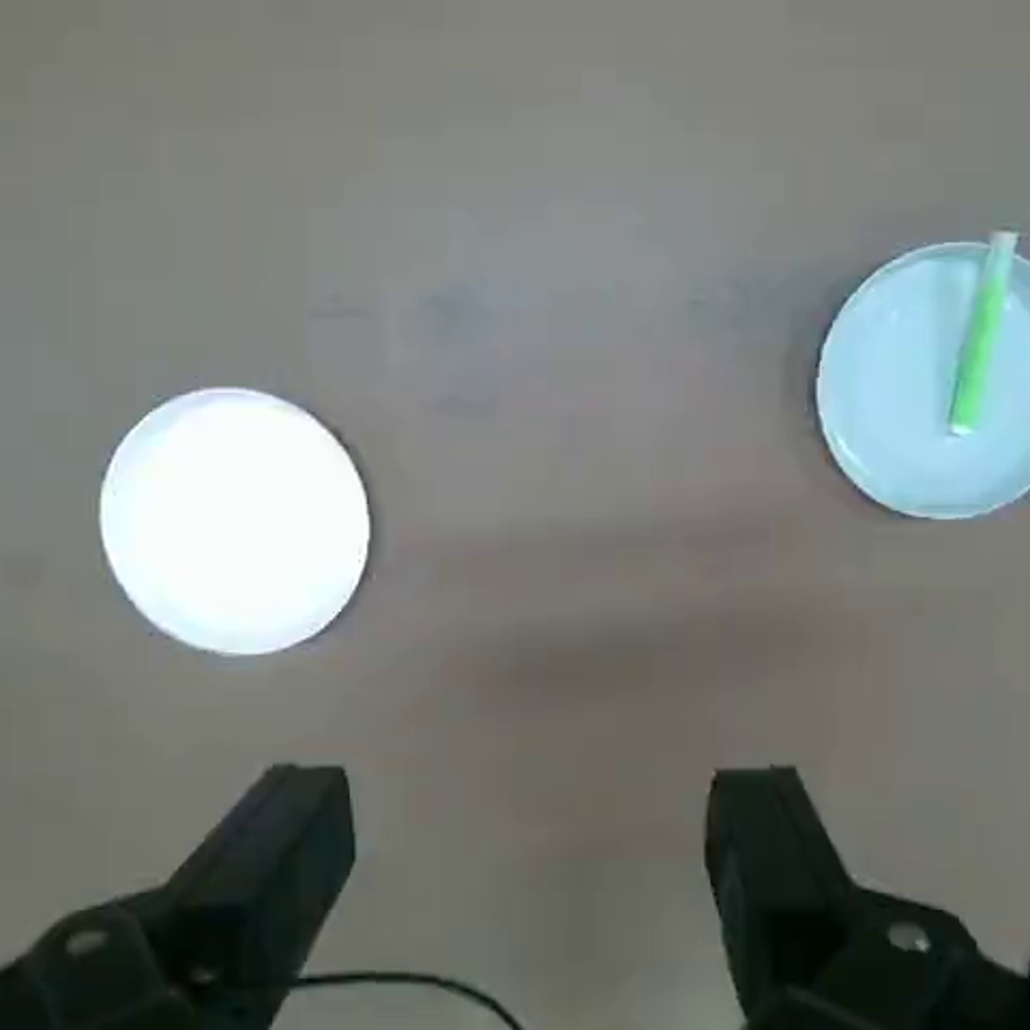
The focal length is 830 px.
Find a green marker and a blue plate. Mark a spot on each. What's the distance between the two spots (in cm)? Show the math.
Green marker: at (981, 337), depth: about 55.0 cm
Blue plate: at (893, 421), depth: about 57.0 cm
Difference across the image: about 7.5 cm
Depth difference = 57.0 - 55.0 = 2.0 cm
Straight-line distance = sqrt(difference across the image^2 + depth difference^2) = sqrt(7.5^2 + 2.0^2) = 7.8 cm
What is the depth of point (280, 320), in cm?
56.1
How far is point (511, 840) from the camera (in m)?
0.614
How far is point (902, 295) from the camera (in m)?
0.559
